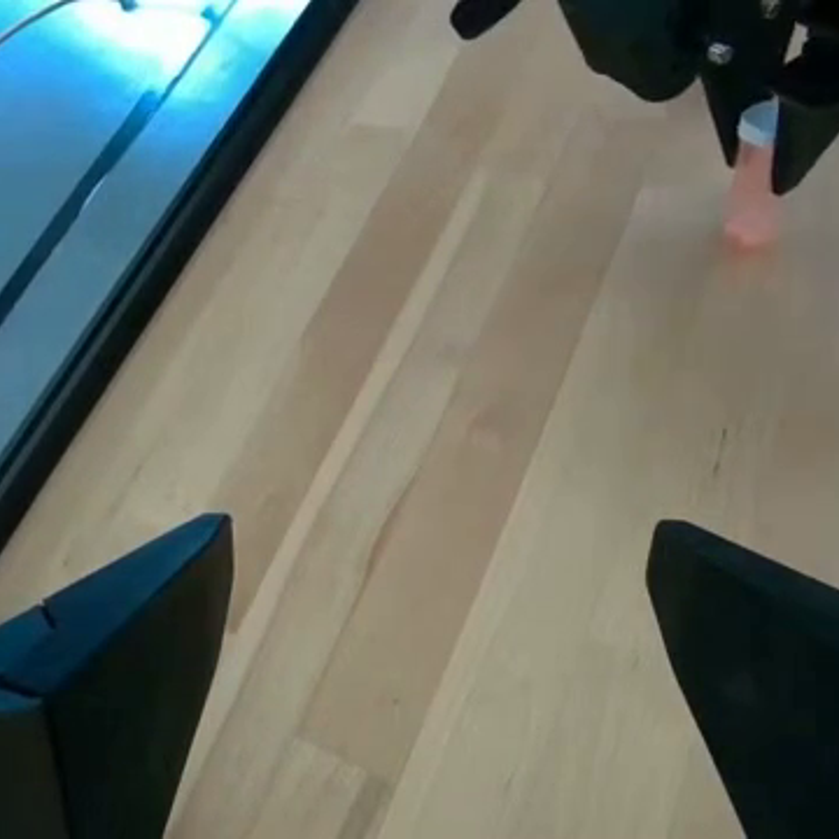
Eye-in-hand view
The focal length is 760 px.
> To grab the bottle at (753, 208), do I steer left or right?
(a) right
(b) left
a
> What's the spacing between the jaw tips and the white cap?
(a) 11.9 in
(b) 6.9 in
(c) 20.5 in
a
> Find how much the bottle at (753, 208) is above or below the end effector axis, per the wrist camera.
(a) up: 1.2 in
(b) down: 1.2 in
a
> Distance from the jaw tips to the bottle at (753, 208) along the approach axis?
(a) 10.7 in
(b) 4.9 in
a
